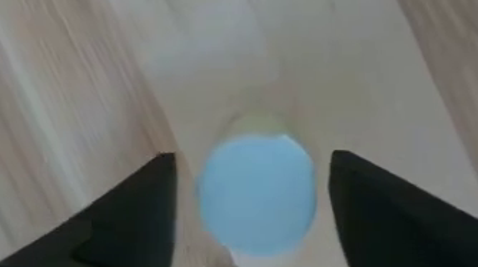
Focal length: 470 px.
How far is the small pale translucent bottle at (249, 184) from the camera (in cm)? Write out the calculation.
Physical size ~ 2.5 cm
Endpoints: (196, 189), (313, 180)
Apparent size = sqrt((313 - 196)**2 + (189 - 180)**2) = 117 px
Depth = focal length * physical size / apparent size = 470 * 2.5 / 117 = 10.0 cm
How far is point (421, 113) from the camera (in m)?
0.154
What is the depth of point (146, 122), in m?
0.166
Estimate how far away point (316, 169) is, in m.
0.160
